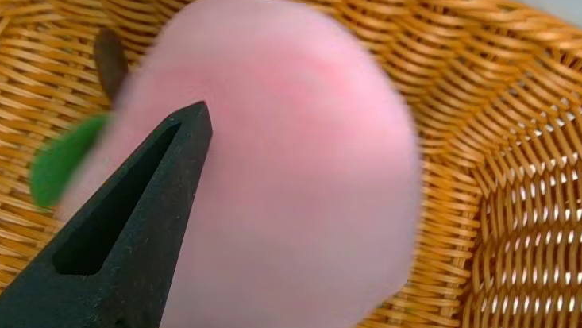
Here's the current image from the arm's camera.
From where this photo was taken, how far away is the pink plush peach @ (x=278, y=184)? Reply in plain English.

From the viewpoint of this photo, the pink plush peach @ (x=278, y=184) is 5.4 inches away.

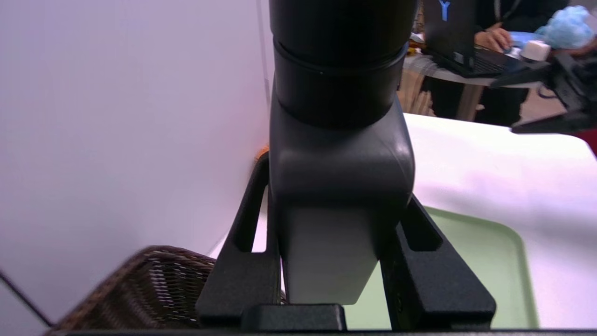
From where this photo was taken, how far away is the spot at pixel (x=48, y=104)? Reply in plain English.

From the viewpoint of this photo, the spot at pixel (x=48, y=104) is 9.0 inches away.

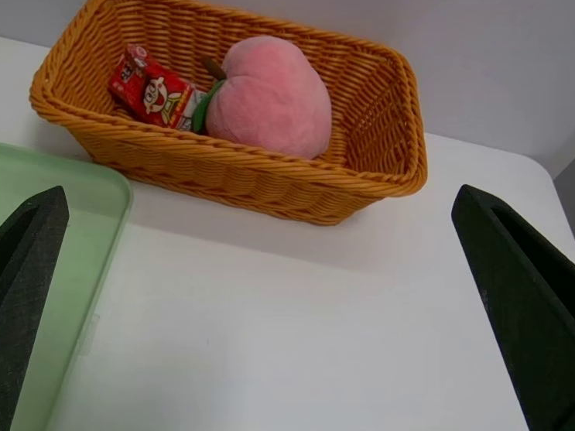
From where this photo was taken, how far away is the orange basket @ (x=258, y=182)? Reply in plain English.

From the viewpoint of this photo, the orange basket @ (x=258, y=182) is 15.0 inches away.

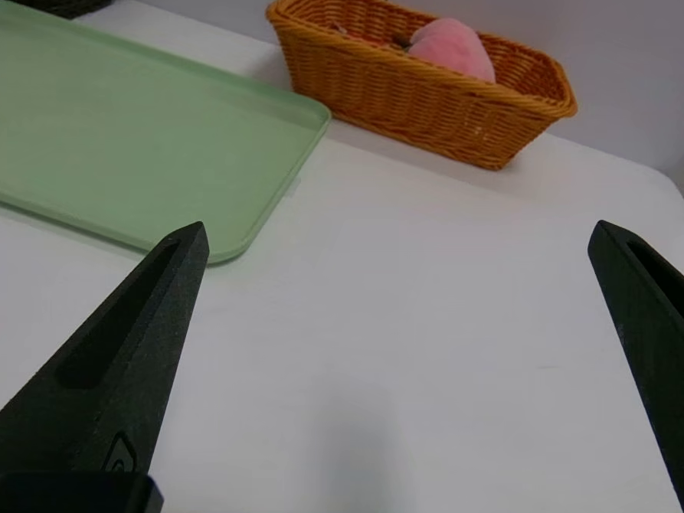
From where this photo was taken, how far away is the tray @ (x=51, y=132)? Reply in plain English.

From the viewpoint of this photo, the tray @ (x=51, y=132) is 14.5 inches away.

